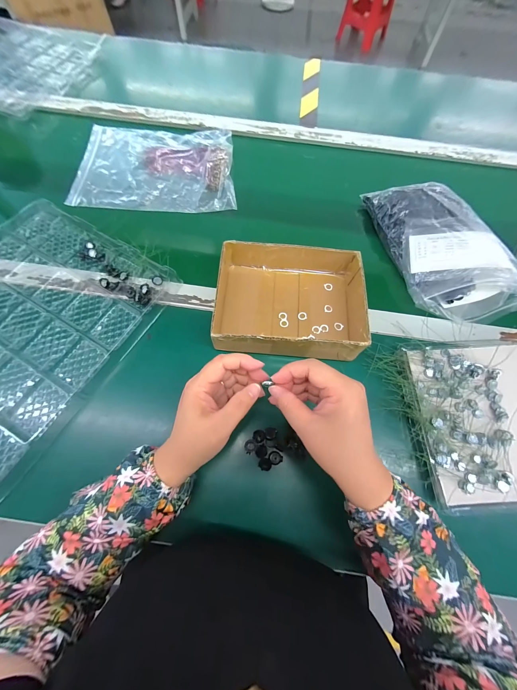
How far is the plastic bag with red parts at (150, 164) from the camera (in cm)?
49.8
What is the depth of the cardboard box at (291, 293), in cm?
36.6
